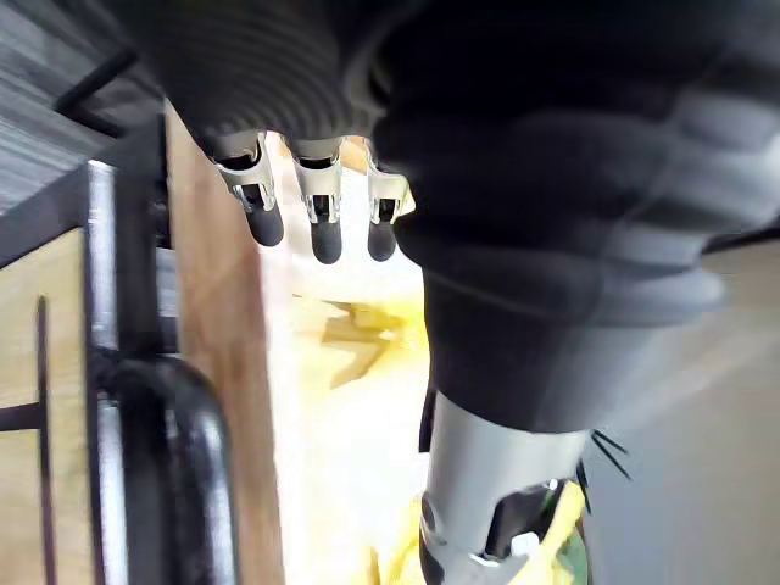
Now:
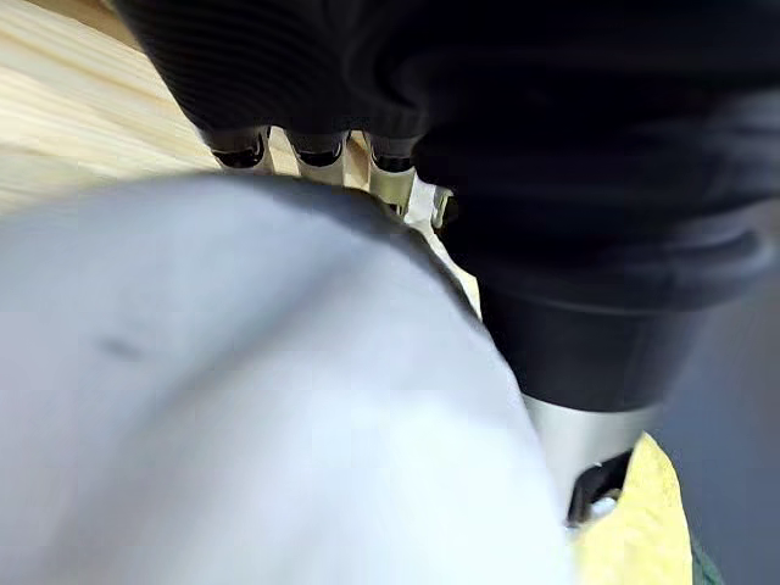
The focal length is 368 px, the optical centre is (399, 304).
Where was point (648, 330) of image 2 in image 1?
on the gripper
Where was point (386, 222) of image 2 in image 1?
on the gripper
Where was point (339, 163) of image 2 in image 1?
on the gripper
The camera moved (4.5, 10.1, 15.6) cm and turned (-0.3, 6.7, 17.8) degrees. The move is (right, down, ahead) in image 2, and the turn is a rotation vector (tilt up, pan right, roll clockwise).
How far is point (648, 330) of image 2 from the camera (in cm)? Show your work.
Same point in image 1: it moves with the camera, so can't triangulate
Estimated depth ≈ 6.5 cm
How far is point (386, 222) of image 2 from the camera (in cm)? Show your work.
Same point in image 1: it moves with the camera, so can't triangulate
Estimated depth ≈ 9.8 cm
